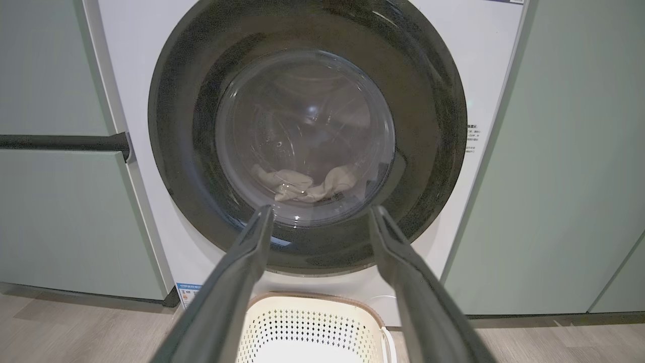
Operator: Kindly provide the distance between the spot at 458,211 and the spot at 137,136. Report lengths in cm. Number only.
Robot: 56.7
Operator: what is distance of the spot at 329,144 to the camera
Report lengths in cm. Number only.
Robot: 41.8
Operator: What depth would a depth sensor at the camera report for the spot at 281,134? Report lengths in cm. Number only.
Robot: 41.9
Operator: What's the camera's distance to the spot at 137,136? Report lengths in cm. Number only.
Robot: 39.8
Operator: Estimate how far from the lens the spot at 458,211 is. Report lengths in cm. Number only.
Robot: 44.0
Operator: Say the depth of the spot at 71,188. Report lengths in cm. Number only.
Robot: 44.4
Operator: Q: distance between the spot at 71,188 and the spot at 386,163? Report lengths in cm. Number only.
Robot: 58.1
